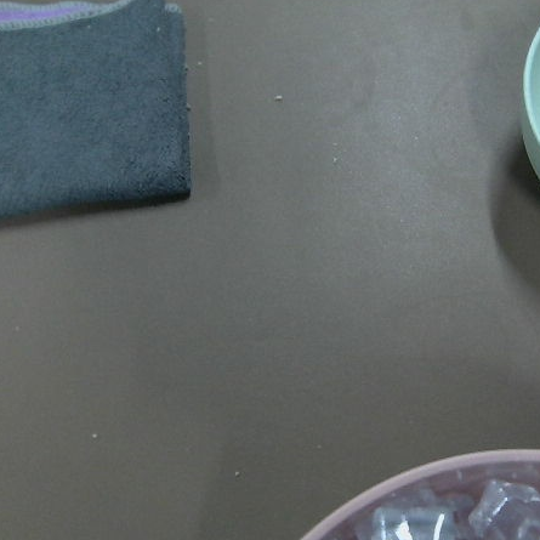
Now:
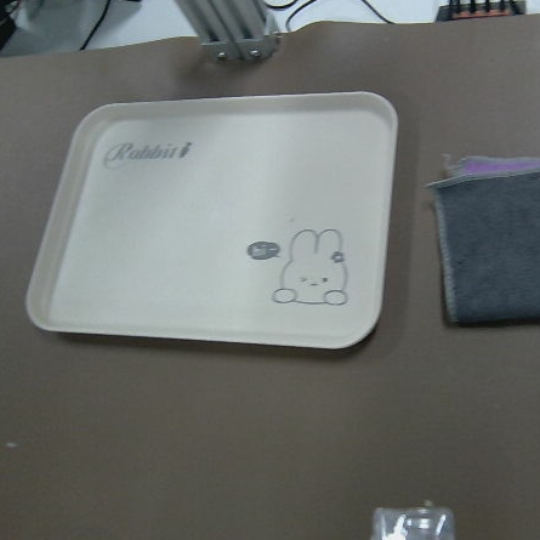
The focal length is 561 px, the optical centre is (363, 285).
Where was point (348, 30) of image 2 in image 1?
out of view
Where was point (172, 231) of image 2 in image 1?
out of view
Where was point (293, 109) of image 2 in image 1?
out of view
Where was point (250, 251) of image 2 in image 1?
out of view
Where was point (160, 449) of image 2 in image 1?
out of view
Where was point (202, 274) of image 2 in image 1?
out of view
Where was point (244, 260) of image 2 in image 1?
out of view
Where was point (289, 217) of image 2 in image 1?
out of view
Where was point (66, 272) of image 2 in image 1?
out of view
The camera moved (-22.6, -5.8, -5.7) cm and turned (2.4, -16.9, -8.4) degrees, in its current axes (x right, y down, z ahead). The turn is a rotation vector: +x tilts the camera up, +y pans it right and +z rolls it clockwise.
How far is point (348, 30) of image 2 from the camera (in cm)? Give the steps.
Match in image 1: out of view, so can't triangulate
Depth ~ 52.4 cm
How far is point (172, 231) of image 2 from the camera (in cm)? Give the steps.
Match in image 1: out of view, so can't triangulate
Depth ~ 49.5 cm
